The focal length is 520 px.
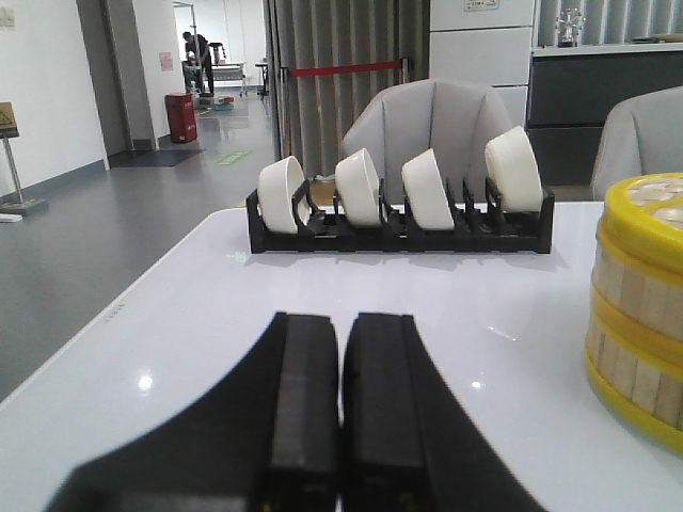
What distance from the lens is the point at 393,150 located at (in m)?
1.559

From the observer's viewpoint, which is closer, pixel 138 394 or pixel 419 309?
pixel 138 394

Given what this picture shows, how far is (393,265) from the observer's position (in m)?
0.672

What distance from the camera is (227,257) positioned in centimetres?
72.2

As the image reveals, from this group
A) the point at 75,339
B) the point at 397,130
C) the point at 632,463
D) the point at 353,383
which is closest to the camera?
the point at 353,383

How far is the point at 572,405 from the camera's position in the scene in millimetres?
403

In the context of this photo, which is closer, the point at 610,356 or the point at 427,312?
the point at 610,356

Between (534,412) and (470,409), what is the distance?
47mm

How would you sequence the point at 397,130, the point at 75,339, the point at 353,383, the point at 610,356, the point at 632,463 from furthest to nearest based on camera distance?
1. the point at 397,130
2. the point at 75,339
3. the point at 610,356
4. the point at 632,463
5. the point at 353,383

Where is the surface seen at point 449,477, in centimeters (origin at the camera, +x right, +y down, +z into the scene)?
(1.5, 3.4, 7.4)

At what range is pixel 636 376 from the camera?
1.214 feet

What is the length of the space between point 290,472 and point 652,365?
35.8 cm

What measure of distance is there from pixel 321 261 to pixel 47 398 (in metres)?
0.348

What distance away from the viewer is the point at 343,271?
66.1 cm

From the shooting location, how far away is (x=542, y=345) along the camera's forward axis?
0.485 metres

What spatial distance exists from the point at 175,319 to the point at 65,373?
11.7cm

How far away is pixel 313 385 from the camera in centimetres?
9.4

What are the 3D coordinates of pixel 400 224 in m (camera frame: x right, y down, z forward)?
(0.084, -0.011, 0.757)

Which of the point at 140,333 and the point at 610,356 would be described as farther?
the point at 140,333

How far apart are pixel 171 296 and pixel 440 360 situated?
325 mm

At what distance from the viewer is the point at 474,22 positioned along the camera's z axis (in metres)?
3.207

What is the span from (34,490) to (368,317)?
0.345 m

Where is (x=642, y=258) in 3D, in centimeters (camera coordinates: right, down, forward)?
(20.0, 1.8, 35.1)
